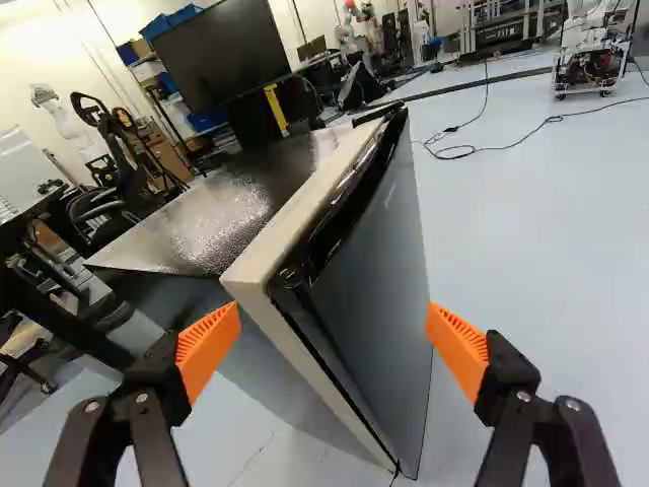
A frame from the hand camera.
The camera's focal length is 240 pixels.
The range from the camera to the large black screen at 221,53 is 257.1 centimeters.
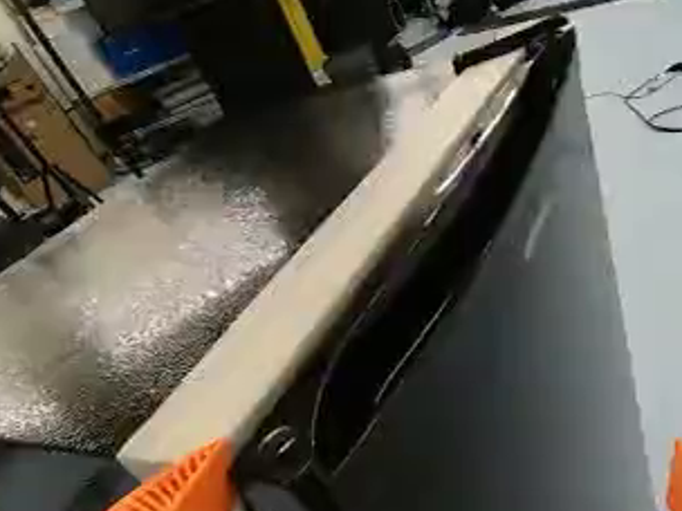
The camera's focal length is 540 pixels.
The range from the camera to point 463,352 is 24.1 centimeters.
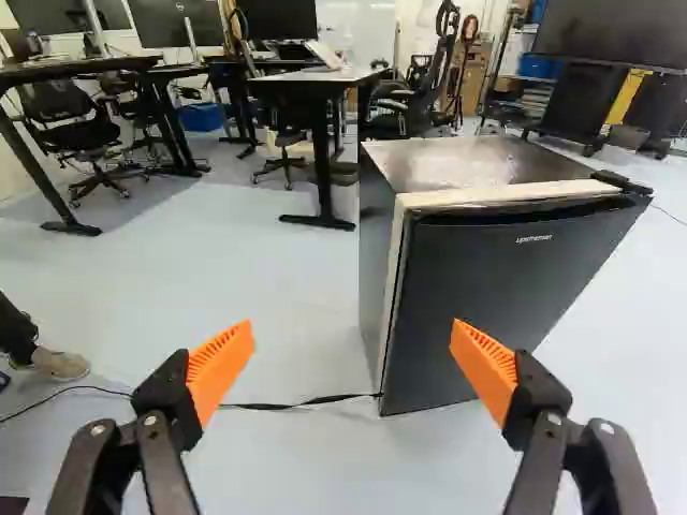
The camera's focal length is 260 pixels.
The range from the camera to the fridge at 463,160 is 57.8 centimeters.
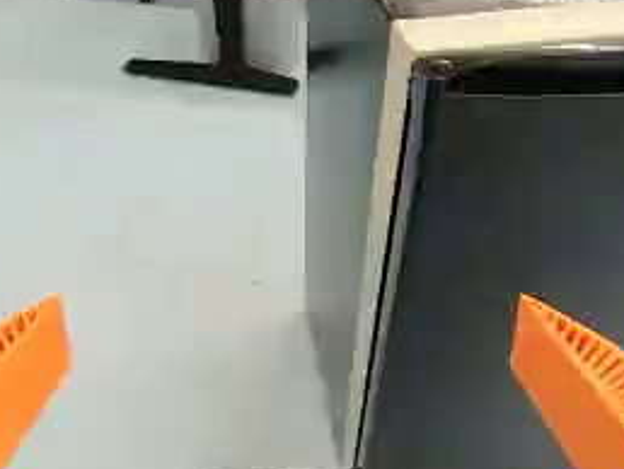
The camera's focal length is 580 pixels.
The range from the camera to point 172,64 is 175.1 centimeters.
